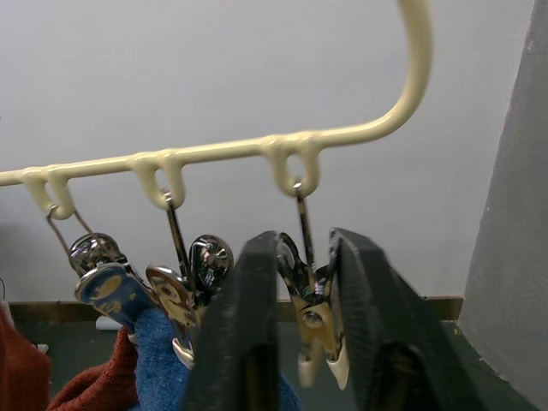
Input: Tell me the distance from the viewpoint to the spot at pixel x=491, y=152.
(A) 822 mm
(B) 546 mm
Output: (A)
Input: Distance of the spot at pixel x=526, y=308 from the lens?
(A) 1312 mm
(B) 773 mm
Output: (B)
Input: Camera-to-spot at pixel x=157, y=355 range?
(A) 259 mm
(B) 119 mm
Output: (B)
Input: Can you tell me whether the spot at pixel x=501, y=178 or the spot at pixel x=125, y=281 is closer to the camera?
(A) the spot at pixel x=501, y=178
(B) the spot at pixel x=125, y=281
Output: (B)
Input: Which lies at a shorter distance from the camera: the spot at pixel x=527, y=134 or the spot at pixel x=32, y=187?
(A) the spot at pixel x=32, y=187
(B) the spot at pixel x=527, y=134
Output: (A)
